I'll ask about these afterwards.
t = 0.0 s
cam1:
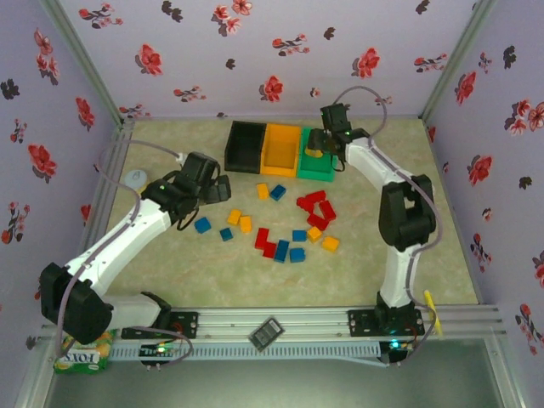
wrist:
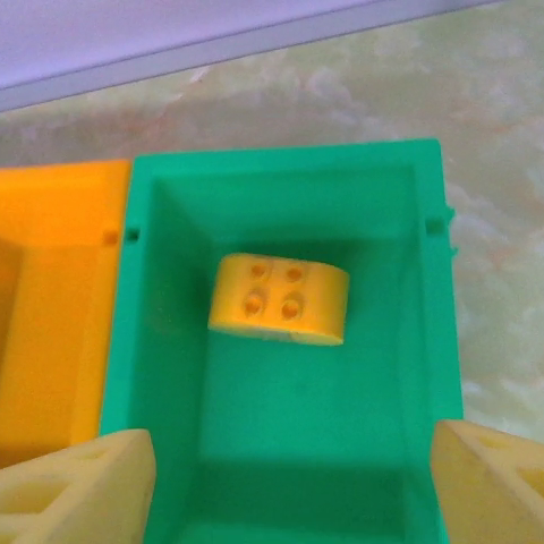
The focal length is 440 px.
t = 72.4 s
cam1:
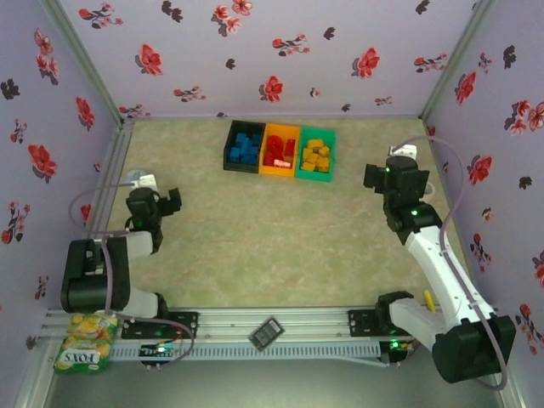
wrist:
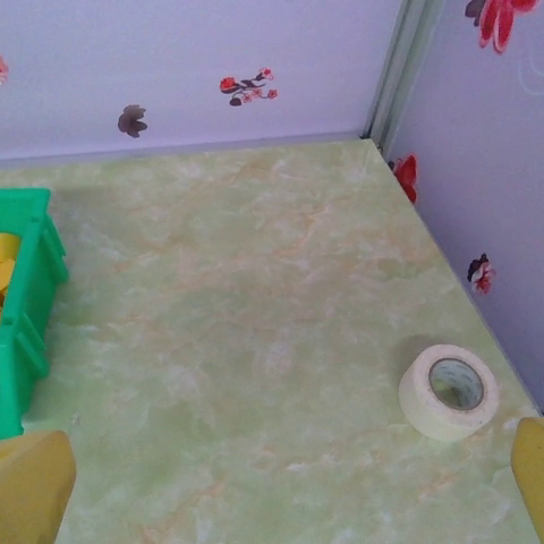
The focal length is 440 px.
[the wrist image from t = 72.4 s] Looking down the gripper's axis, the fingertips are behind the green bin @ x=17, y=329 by 169 millimetres.
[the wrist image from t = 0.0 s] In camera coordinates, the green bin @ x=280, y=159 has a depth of 169 millimetres.
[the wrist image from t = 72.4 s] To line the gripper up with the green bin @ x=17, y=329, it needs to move 172 millimetres to the left.
